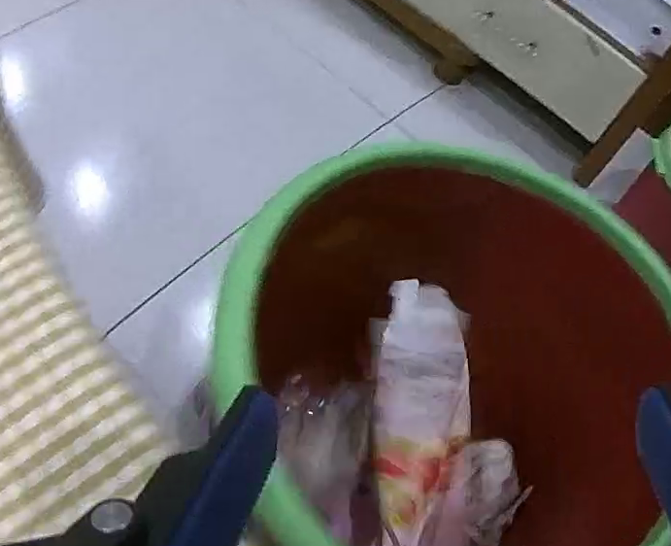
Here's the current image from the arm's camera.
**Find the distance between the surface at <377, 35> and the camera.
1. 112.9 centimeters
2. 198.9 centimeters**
1.

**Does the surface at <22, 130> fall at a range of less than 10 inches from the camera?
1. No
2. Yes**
1.

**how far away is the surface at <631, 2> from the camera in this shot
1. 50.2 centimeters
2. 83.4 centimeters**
2.

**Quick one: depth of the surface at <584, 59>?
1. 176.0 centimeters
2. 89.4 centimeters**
2.

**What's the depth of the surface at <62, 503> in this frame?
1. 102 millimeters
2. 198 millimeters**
2.

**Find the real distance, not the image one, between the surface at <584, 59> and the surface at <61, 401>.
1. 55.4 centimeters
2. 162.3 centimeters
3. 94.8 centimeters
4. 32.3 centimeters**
3.

